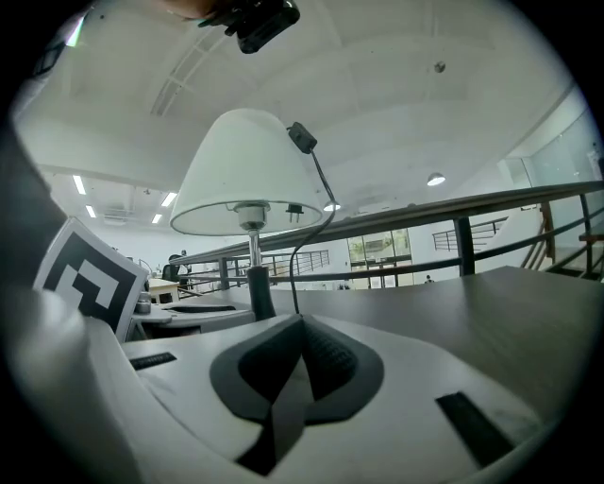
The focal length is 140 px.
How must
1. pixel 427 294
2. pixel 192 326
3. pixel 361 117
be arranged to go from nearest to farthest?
pixel 192 326, pixel 427 294, pixel 361 117

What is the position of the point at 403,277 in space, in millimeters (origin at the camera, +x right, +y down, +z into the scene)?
(3508, 1214, 4201)

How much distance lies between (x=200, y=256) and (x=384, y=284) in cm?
509.1

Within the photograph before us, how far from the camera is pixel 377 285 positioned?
14.972ft

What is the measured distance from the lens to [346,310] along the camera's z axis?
32.4 cm

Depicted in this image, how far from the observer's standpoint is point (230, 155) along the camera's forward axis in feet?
0.417

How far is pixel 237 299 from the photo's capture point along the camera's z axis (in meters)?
0.541

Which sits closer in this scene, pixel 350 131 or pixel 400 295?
pixel 400 295

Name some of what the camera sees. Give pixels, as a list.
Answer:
- lamp (247, 180)

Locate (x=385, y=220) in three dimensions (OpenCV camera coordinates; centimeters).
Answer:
(31.7, -8.0, 48.7)

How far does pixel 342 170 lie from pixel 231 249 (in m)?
3.855

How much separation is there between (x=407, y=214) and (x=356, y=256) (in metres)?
5.295

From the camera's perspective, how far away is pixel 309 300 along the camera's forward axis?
44.8cm

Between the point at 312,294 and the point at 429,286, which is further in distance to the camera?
the point at 312,294

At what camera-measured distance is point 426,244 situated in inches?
158.17

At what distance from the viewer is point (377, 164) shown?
3401 millimetres

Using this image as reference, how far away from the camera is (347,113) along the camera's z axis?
2.164 m

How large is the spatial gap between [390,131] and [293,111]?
2.172m
